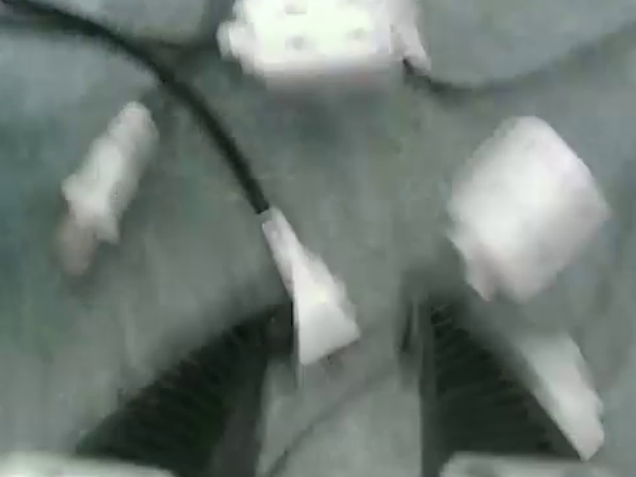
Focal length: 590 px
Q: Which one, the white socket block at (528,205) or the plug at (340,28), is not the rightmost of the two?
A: the plug
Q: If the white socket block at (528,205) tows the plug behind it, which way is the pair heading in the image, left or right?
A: right
